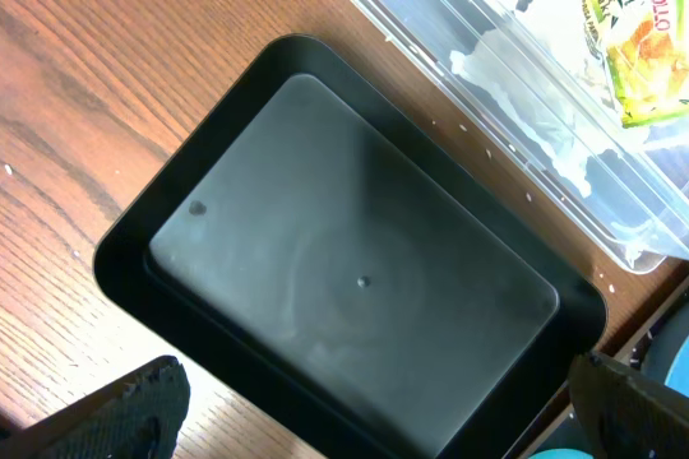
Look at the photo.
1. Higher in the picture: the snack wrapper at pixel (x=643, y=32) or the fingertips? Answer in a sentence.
The snack wrapper at pixel (x=643, y=32) is higher in the picture.
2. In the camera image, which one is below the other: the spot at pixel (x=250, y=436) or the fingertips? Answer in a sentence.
In the camera image, the spot at pixel (x=250, y=436) is below the fingertips.
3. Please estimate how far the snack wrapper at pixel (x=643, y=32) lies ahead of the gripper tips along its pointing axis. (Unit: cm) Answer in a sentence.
Counting only the direction the gripper points, the snack wrapper at pixel (x=643, y=32) is ahead of the jaw tips by 19.6 cm.
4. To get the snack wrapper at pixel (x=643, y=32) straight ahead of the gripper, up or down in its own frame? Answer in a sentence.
For pointing at the snack wrapper at pixel (x=643, y=32), the required vertical shift in the tool frame is up.
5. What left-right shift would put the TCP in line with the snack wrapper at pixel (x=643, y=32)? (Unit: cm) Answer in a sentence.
With respect to the gripper tips, the lateral displacement of the snack wrapper at pixel (x=643, y=32) is 15.7 cm right.
